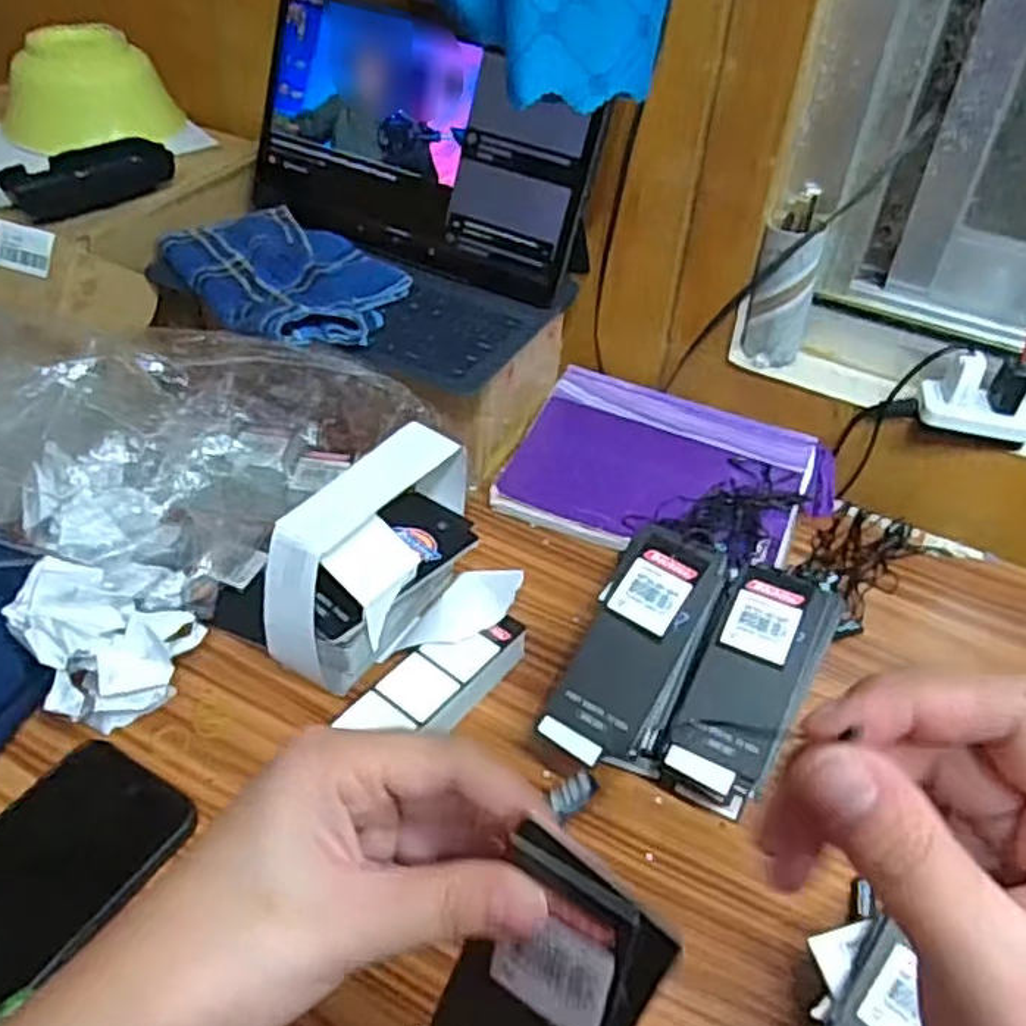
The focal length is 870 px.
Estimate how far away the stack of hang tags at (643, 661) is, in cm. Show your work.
Opposite edges: (693, 541), (582, 765)
Actual size: about 13.2 cm
Apparent size = sqrt((693 - 582)^2 + (765 - 541)^2) = 250 px
Depth = focal length * actual size / apparent size = 870 * 13.2 / 250 = 45.9 cm
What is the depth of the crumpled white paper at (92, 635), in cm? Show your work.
Opposite edges: (4, 609), (174, 688)
Actual size: about 10.1 cm
Apparent size = sqrt((174 - 4)^2 + (688 - 609)^2) = 187 px
Depth = focal length * actual size / apparent size = 870 * 10.1 / 187 = 47.0 cm
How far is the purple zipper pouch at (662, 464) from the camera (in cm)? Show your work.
Opposite edges: (529, 425), (828, 515)
Actual size: about 22.7 cm
Apparent size = sqrt((828 - 529)^2 + (515 - 425)^2) = 312 px
Depth = focal length * actual size / apparent size = 870 * 22.7 / 312 = 63.3 cm
